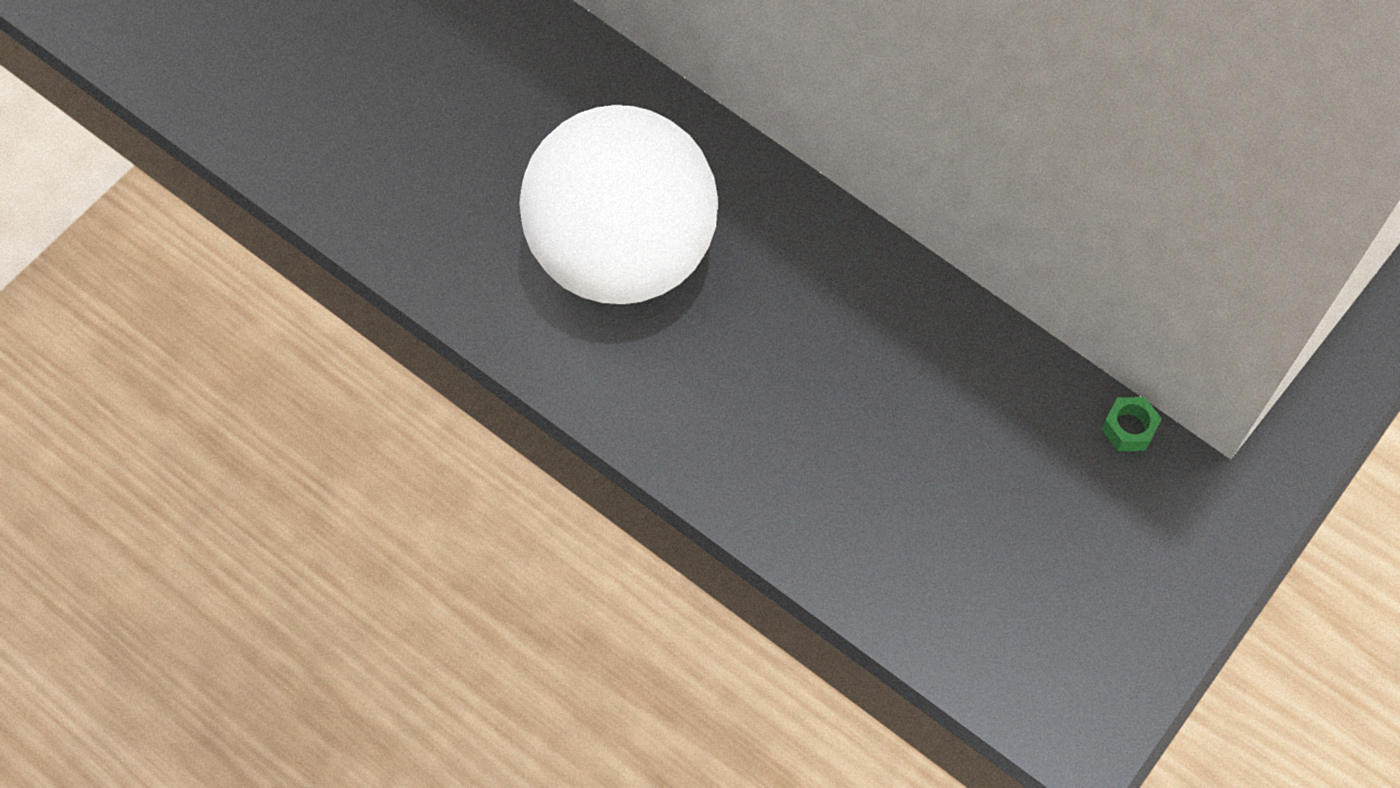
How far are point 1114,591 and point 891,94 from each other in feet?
0.35

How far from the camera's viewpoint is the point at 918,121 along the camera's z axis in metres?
0.35

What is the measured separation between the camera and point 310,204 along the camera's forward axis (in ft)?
1.29

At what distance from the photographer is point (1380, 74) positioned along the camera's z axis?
0.26 m

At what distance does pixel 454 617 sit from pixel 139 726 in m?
0.20

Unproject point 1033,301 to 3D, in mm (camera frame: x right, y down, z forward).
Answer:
(68, -19, 375)

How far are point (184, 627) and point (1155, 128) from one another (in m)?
0.91

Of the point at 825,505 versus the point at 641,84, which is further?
the point at 641,84

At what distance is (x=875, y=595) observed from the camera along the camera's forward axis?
0.36 m

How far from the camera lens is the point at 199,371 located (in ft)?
3.88

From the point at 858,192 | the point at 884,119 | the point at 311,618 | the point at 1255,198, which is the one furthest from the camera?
the point at 311,618

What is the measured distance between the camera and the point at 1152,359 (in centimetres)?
35.9

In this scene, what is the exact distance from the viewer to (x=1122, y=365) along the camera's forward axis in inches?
14.53

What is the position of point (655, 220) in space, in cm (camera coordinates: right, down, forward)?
(-0.9, -3.3, 35.3)

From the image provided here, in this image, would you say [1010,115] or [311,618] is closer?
[1010,115]

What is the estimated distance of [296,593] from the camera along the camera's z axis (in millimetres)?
1119

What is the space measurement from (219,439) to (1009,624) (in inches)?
34.92
